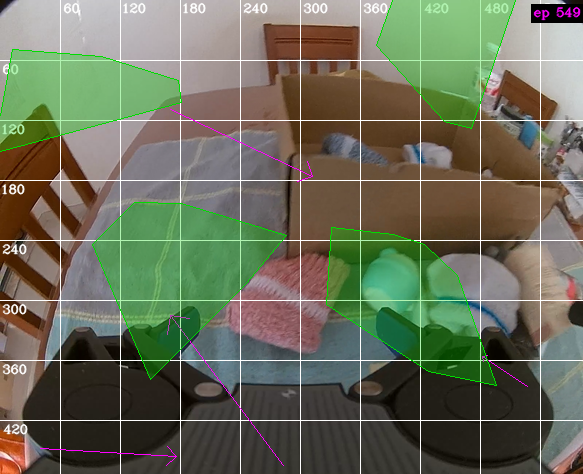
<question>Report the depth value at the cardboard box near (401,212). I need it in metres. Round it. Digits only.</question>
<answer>0.18</answer>
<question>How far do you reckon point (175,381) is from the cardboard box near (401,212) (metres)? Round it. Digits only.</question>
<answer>0.17</answer>
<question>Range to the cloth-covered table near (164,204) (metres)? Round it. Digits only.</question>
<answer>0.28</answer>
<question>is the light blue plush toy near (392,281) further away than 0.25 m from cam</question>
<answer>no</answer>
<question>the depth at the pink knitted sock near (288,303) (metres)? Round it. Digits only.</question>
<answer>0.18</answer>
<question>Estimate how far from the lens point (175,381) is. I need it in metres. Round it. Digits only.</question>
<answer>0.06</answer>
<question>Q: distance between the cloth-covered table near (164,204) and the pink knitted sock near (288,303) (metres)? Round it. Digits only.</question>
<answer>0.20</answer>
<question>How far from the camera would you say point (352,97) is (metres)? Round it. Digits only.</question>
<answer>0.31</answer>
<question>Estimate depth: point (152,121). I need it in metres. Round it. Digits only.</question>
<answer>0.46</answer>
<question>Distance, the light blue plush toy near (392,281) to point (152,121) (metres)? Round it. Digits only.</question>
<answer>0.52</answer>
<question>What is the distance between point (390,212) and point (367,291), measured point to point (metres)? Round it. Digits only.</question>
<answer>0.06</answer>
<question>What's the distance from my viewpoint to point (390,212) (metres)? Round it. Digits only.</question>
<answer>0.18</answer>
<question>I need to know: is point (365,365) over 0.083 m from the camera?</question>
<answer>yes</answer>
